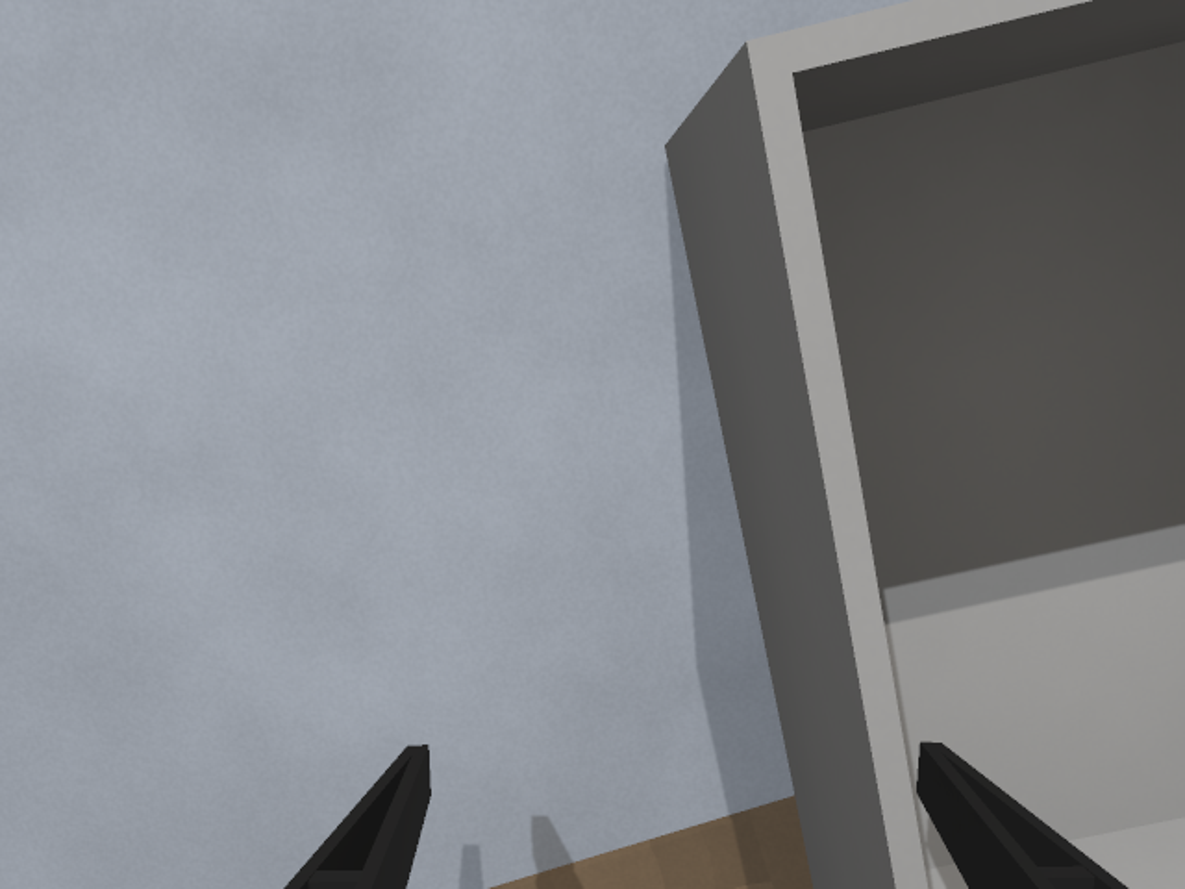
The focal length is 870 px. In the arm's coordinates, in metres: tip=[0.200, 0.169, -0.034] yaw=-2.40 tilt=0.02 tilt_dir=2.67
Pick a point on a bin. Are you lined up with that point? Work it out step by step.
Bin: pixel (960, 412)
Going straight down, the gripper lands at: (655, 663)
Gap right in the picture ≈ 0.042 m
Gap up in the picture ≈ 0.041 m
Picture right, in the arm's axes = (cos(yaw), sin(yaw)) = (cos(-2.40), sin(-2.40)) = (-0.737, -0.675)
Picture up, in the arm's axes = (-sin(yaw), cos(yaw)) = (0.675, -0.737)
Move = gap right × picture right + gap up × picture up = 0.042 × (-0.737, -0.675) + 0.041 × (0.675, -0.737) = (-0.003, -0.059) m
New position = tip + move = (0.200, 0.169) + (-0.003, -0.059) = (0.197, 0.110) m
Length of the move = √((-0.003)² + (-0.059)²) = 0.059 m
Lined up (within 0.02 m)? 0.059 ≥ 0.02, so no
